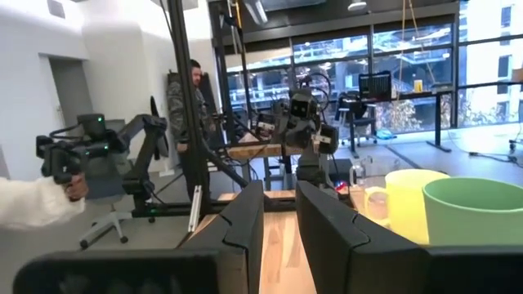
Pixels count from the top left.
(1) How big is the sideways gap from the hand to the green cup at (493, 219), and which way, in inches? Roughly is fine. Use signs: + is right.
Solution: 7
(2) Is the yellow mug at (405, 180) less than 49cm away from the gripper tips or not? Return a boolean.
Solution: True
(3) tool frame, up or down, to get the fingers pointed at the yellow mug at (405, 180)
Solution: down
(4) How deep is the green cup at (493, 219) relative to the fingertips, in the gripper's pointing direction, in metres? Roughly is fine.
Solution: 0.09
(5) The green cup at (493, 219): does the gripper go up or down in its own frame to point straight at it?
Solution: down
